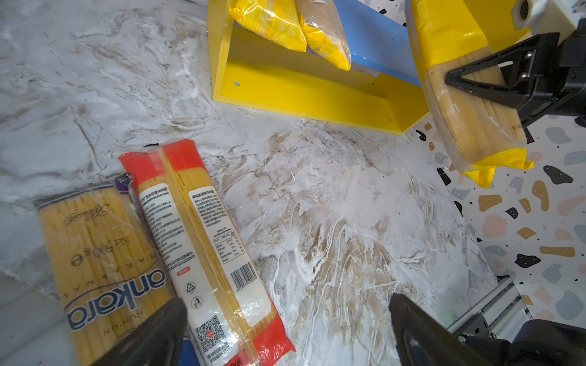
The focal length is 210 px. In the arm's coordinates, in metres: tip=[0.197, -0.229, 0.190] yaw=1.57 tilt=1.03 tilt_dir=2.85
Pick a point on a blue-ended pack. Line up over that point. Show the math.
Blue-ended pack: at (98, 253)
Going straight down, the gripper lands at: (223, 313)
Gap right in the picture ≈ -0.121 m
Gap up in the picture ≈ 0.047 m
Picture right, in the arm's axes = (cos(yaw), sin(yaw)) = (cos(1.57), sin(1.57)) = (0.001, 1.000)
Picture up, in the arm's axes = (-sin(yaw), cos(yaw)) = (-1.000, 0.001)
Move = gap right * picture right + gap up * picture up = -0.121 * (0.001, 1.000) + 0.047 * (-1.000, 0.001) = (-0.047, -0.121) m
Target = tip + move = (0.197, -0.229) + (-0.047, -0.121) = (0.150, -0.350) m
Length of the move = sqrt((-0.047)^2 + (-0.121)^2) = 0.130 m
Lined up already (within 0.02 m)? 0.130 >= 0.02, so no
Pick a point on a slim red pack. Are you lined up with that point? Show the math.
Slim red pack: at (203, 241)
Going straight down, the gripper lands at: (223, 313)
Gap right in the picture ≈ -0.033 m
Gap up in the picture ≈ 0.068 m
Picture right, in the arm's axes = (cos(yaw), sin(yaw)) = (cos(1.57), sin(1.57)) = (0.001, 1.000)
Picture up, in the arm's axes = (-sin(yaw), cos(yaw)) = (-1.000, 0.001)
Move = gap right * picture right + gap up * picture up = -0.033 * (0.001, 1.000) + 0.068 * (-1.000, 0.001) = (-0.068, -0.033) m
Target = tip + move = (0.197, -0.229) + (-0.068, -0.033) = (0.129, -0.262) m
Length of the move = sqrt((-0.068)^2 + (-0.033)^2) = 0.076 m
Lined up (within 0.02 m)? 0.076 >= 0.02, so no
